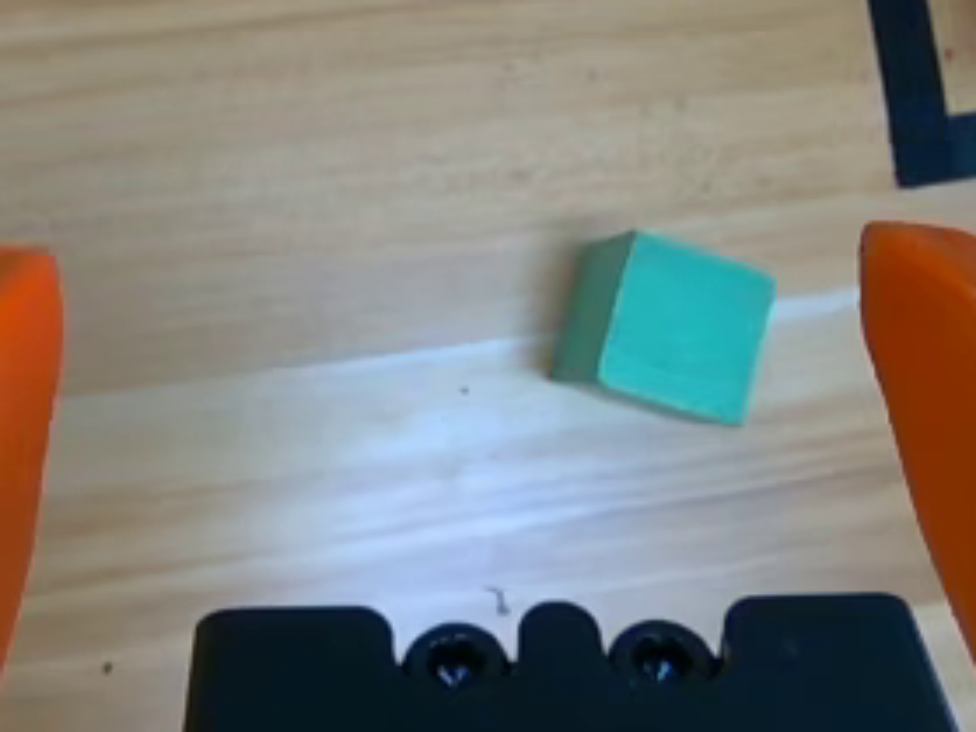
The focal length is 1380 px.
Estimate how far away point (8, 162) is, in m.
0.365
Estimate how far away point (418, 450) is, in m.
0.373
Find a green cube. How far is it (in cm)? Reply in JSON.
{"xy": [669, 320], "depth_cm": 34.5}
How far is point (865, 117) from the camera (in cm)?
40.4
